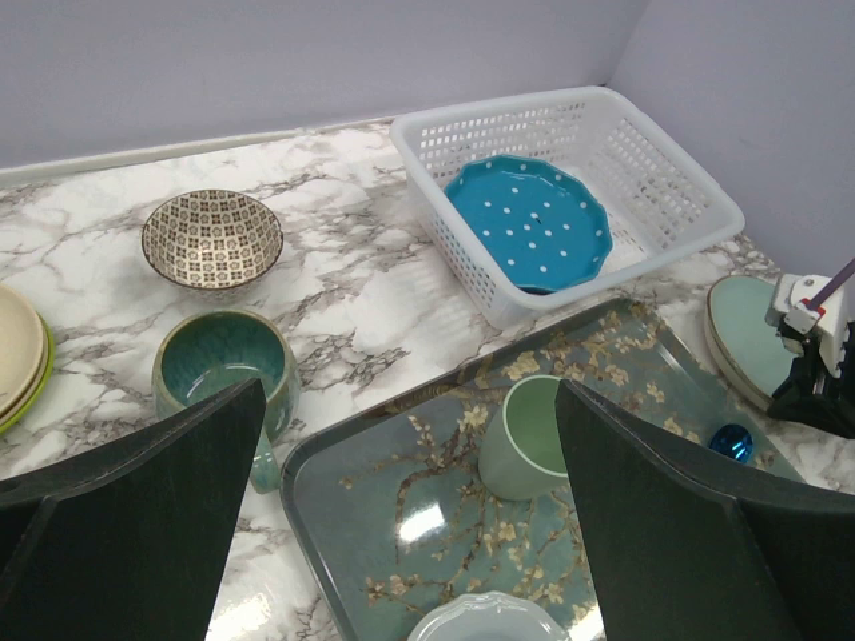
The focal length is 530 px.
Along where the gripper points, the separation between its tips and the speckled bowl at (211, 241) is 31 centimeters.
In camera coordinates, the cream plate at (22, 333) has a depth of 41 centimeters.
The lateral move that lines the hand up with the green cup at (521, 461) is 7 centimeters right.
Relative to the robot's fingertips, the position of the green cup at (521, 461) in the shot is lower.
